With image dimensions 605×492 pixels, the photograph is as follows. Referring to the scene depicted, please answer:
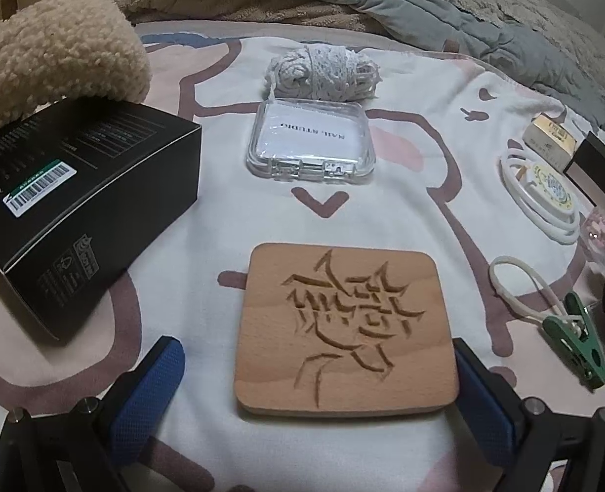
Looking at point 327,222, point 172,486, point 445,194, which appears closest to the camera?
point 172,486

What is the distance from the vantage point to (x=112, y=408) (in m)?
0.061

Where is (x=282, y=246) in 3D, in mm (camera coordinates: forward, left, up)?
(117, 8, 0)

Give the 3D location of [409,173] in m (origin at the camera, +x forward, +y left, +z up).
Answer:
(0.171, -0.064, 0.044)

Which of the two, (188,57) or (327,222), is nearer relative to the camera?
(327,222)

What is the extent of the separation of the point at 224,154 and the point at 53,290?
0.396 feet

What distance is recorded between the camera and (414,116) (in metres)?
0.207

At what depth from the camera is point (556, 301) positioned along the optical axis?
0.114 metres

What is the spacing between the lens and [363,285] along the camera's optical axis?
0.107 meters

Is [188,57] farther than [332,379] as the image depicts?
Yes

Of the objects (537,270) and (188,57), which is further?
(188,57)

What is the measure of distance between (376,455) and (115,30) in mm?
191

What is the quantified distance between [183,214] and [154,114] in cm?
5.0

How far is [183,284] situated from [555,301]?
0.582 feet

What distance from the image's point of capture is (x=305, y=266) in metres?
0.112

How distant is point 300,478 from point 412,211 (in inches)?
5.22

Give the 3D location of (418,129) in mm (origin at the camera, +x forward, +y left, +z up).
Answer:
(199, -84, 86)

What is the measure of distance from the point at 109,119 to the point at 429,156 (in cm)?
18.7

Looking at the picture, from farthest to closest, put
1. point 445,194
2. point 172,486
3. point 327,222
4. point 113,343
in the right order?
point 445,194 → point 327,222 → point 113,343 → point 172,486

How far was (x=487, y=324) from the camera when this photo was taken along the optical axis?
0.110 m

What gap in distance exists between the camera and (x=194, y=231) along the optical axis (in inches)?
5.17

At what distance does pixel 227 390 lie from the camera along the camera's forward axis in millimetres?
88

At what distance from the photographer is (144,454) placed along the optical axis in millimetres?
68
